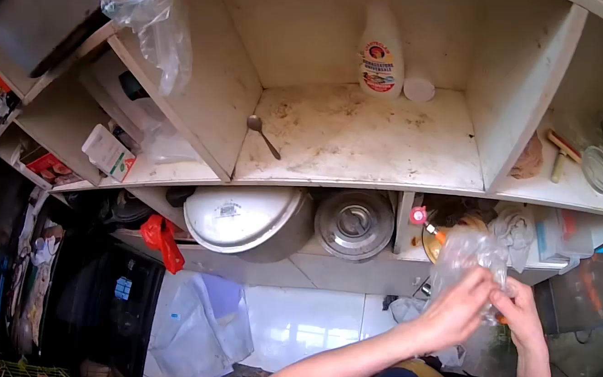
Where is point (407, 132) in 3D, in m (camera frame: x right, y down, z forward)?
(0.194, -0.109, 0.488)

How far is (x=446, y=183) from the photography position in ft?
1.378

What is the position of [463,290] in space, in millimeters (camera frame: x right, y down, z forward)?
(213, 126, 304)

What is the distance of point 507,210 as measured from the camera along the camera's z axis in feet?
2.207

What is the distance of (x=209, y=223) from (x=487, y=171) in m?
0.593

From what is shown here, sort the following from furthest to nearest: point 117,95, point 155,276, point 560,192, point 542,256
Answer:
point 155,276
point 542,256
point 117,95
point 560,192

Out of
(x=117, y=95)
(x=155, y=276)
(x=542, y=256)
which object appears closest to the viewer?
(x=117, y=95)

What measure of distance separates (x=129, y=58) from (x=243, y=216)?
416 millimetres

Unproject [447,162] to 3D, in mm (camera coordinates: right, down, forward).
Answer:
(250, -52, 439)

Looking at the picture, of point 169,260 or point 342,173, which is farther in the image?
point 169,260

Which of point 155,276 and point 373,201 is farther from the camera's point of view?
point 155,276

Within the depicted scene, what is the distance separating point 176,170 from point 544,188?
2.460 ft

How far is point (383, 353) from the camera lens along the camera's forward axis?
1.001 ft

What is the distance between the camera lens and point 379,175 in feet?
1.505

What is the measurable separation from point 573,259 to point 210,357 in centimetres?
170.9

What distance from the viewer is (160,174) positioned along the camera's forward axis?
1.942ft

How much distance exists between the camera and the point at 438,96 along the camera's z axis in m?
0.510

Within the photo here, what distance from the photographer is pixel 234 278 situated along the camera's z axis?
51.46 inches

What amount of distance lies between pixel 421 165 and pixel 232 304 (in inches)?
53.60

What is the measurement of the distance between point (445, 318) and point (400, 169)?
0.831ft

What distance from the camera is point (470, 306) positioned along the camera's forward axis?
28.7 cm

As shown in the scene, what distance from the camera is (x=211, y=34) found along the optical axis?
0.430 meters

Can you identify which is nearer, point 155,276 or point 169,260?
point 169,260
